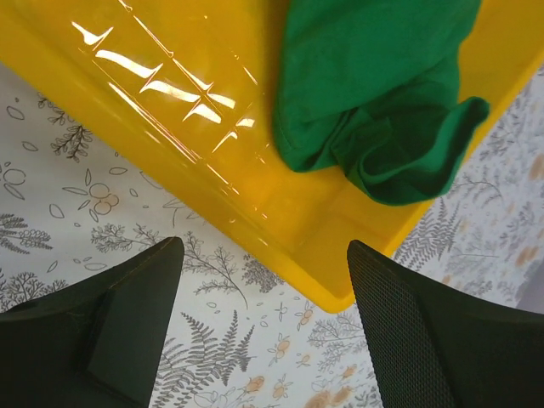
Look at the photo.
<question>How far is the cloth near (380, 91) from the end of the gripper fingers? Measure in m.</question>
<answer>around 0.132 meters</answer>
